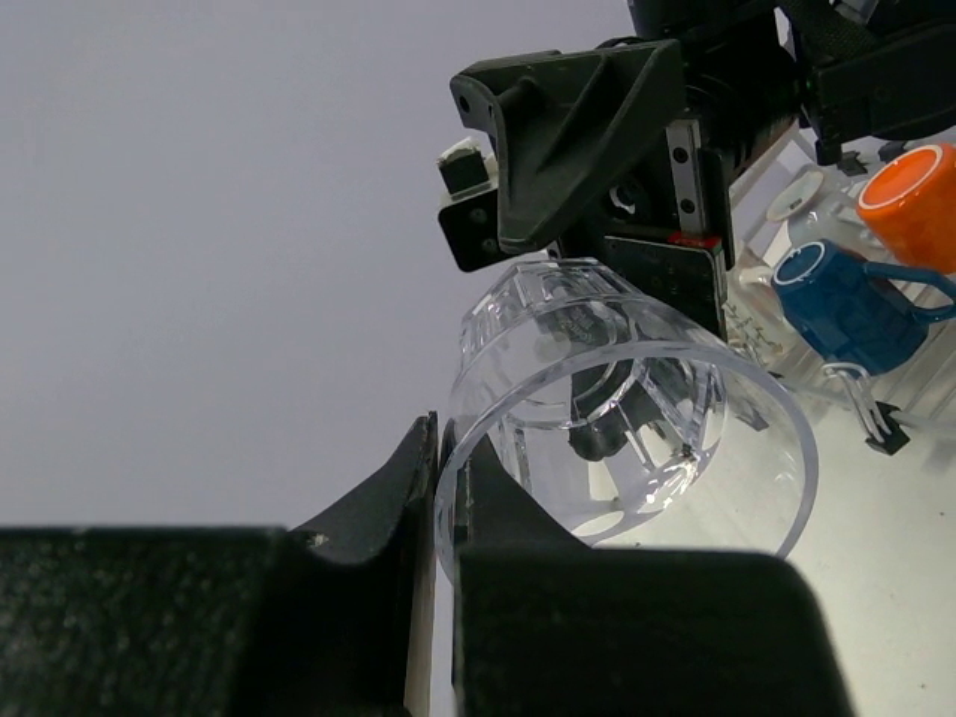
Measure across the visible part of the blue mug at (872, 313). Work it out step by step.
Actual span: about 12.8 cm
Edges: (772, 284), (928, 330)
Span in the image = sqrt((928 - 772)^2 + (330 - 284)^2) = 163 px
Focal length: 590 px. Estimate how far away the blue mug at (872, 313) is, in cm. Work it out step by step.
Depth = focal length * actual span / span in the image = 590 * 12.8 / 163 = 46.3 cm
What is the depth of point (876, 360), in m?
0.484
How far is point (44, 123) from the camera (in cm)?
56.6
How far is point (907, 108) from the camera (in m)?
0.225
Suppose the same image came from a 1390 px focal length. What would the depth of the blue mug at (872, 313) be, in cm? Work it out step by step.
Depth = focal length * actual span / span in the image = 1390 * 12.8 / 163 = 109.2 cm
